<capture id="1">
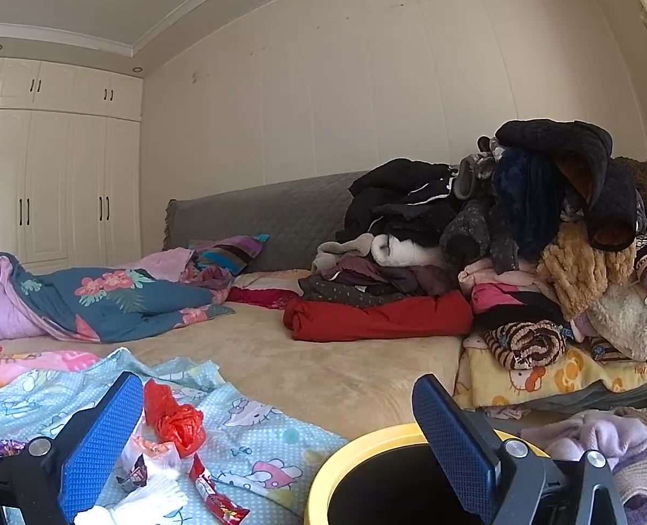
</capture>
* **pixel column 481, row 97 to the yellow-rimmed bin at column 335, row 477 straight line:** 1799 mm
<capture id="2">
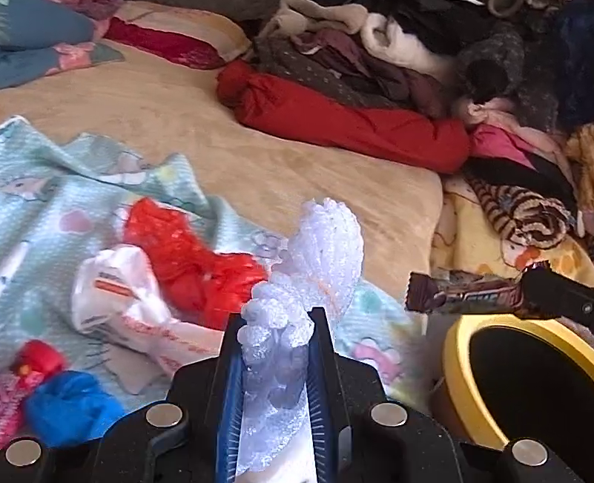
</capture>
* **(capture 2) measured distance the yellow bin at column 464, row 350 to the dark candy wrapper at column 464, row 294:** 177 mm
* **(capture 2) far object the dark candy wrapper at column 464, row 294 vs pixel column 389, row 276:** Pixel column 389, row 276
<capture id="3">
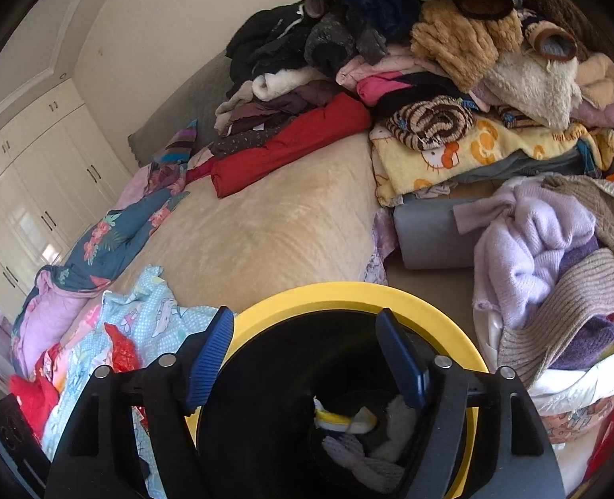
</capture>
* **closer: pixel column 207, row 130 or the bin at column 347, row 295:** The bin at column 347, row 295
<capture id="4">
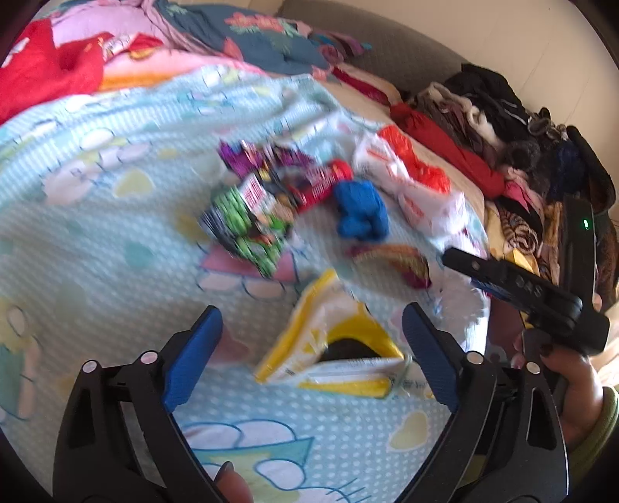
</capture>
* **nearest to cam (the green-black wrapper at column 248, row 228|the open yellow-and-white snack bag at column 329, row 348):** The open yellow-and-white snack bag
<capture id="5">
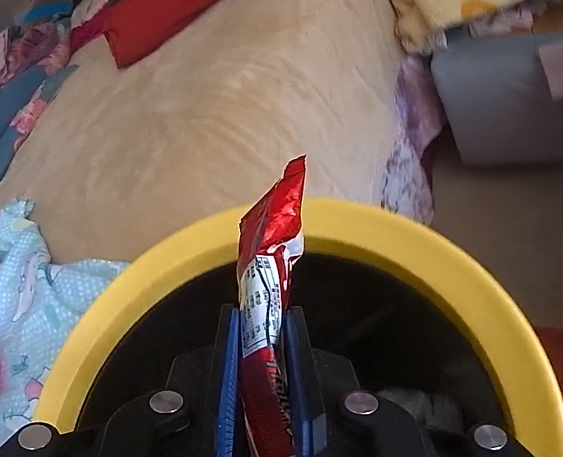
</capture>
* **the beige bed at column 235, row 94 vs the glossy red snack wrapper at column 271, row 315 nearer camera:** The glossy red snack wrapper
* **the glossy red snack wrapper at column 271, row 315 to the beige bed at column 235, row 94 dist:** 323 mm
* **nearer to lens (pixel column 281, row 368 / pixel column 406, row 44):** Pixel column 281, row 368
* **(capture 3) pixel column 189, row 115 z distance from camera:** 1346 mm
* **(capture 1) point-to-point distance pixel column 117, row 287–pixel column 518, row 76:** 2082 mm
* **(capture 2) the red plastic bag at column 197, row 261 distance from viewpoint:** 364 mm
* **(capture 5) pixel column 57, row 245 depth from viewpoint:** 428 mm
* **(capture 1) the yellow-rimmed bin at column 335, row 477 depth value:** 276 mm
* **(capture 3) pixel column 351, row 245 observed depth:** 506 mm
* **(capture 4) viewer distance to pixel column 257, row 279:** 137 mm
